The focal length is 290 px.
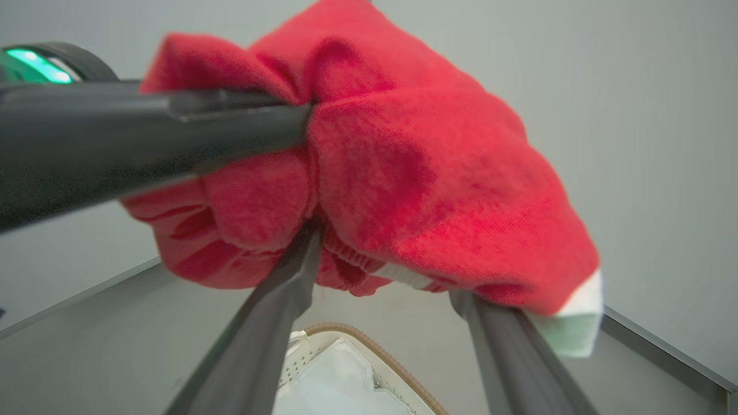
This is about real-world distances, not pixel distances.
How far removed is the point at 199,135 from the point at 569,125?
0.57 m

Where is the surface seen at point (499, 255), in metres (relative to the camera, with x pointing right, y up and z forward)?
(0.033, -0.012, 0.072)

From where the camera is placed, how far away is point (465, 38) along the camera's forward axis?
0.54 meters

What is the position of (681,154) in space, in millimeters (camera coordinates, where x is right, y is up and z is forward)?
(441, 75, 391)

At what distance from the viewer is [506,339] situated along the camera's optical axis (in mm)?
66

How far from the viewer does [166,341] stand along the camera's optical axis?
53.0 cm

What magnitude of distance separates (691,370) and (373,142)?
30.93 inches

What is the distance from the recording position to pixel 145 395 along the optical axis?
0.46 meters

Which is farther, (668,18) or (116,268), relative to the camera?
(116,268)

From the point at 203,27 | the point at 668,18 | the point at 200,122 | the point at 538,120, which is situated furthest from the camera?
the point at 538,120

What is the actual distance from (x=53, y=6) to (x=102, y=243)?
0.36 meters

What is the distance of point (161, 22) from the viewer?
16.39 inches

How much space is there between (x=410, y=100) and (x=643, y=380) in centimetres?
76.5

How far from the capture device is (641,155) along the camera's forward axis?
16.75 inches

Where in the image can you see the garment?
(418, 170)

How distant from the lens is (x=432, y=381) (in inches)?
19.91

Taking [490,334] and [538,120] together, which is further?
[538,120]

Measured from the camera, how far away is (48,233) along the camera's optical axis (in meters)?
0.43
